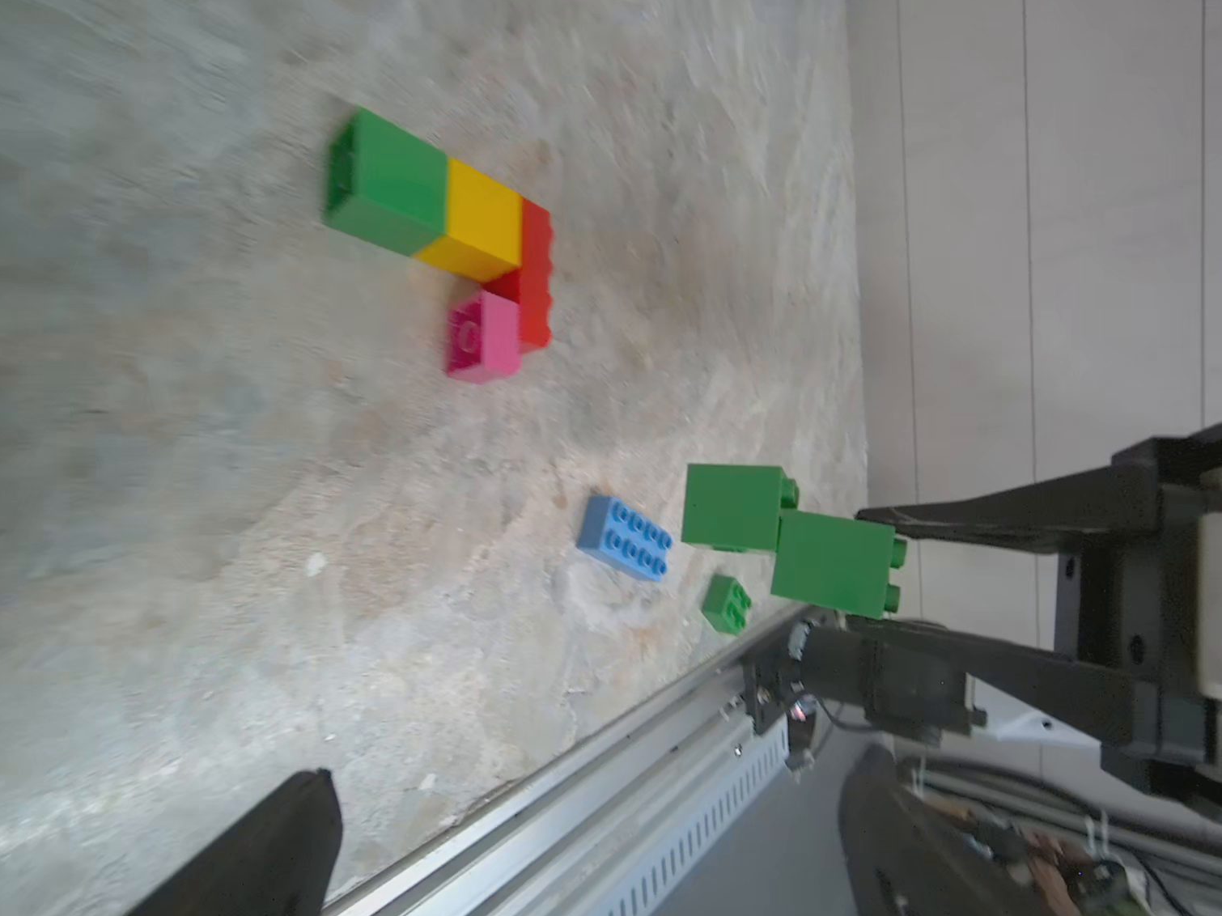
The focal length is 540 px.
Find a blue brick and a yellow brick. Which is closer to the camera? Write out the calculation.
Blue brick: pixel (626, 540), depth ~ 31.8 cm
Yellow brick: pixel (476, 250), depth ~ 23.6 cm
Depths: 23.6 < 31.8
Answer: yellow brick
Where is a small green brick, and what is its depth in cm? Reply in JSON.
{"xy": [729, 604], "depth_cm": 40.4}
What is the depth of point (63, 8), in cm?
16.2
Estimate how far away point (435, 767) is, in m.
0.248
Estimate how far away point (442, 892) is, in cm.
24.9
